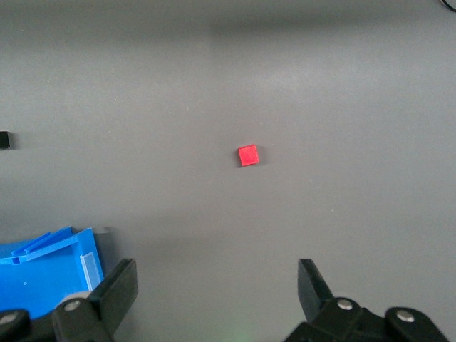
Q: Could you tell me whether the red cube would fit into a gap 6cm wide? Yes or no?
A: yes
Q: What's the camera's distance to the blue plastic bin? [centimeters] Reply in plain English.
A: Close to 64.4cm.
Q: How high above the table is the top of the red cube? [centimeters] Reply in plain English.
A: Its top is 2.8cm up.
